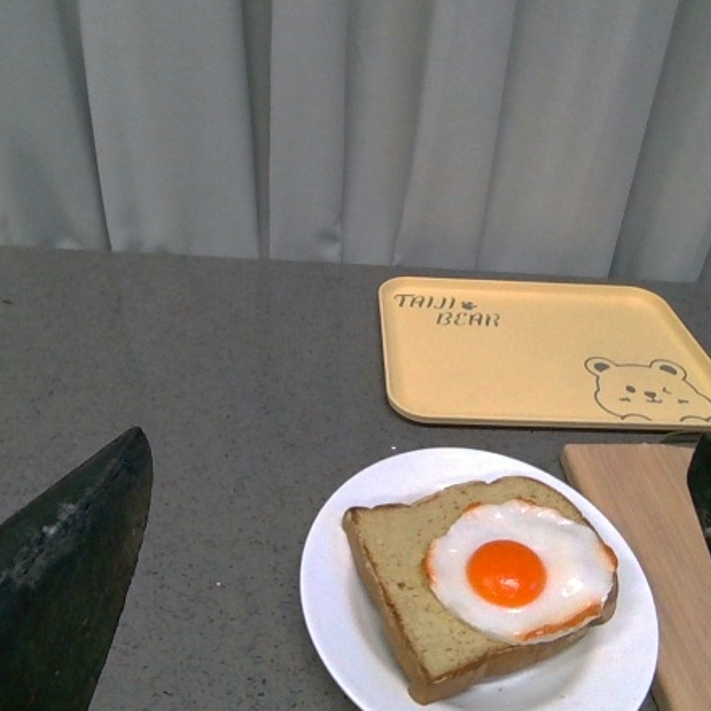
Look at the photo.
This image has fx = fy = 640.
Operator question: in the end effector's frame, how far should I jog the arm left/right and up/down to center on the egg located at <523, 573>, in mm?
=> right by 77 mm, down by 201 mm
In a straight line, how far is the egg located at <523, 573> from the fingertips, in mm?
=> roughly 260 mm
